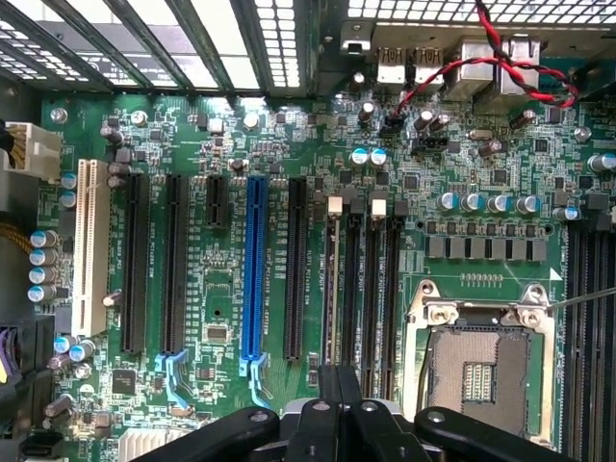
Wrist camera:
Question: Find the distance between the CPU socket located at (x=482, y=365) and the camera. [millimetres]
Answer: about 193 mm

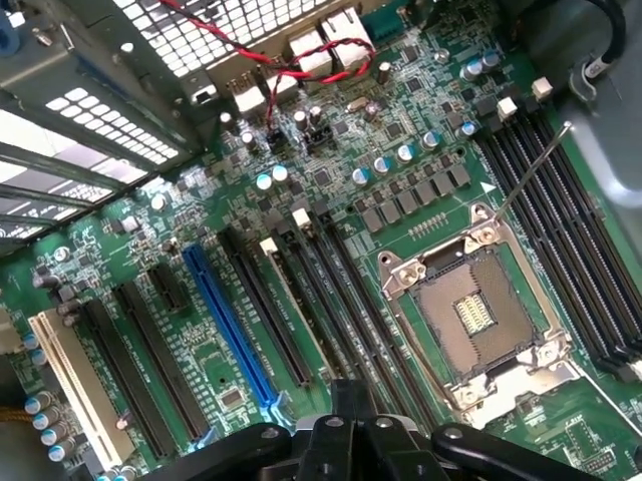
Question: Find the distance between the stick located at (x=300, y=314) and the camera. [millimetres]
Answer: about 206 mm

